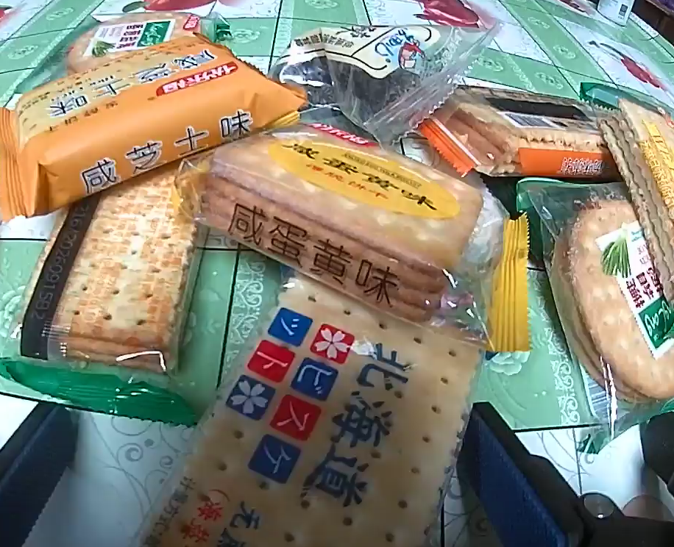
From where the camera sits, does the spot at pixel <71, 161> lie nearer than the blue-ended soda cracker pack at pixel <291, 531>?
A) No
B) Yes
A
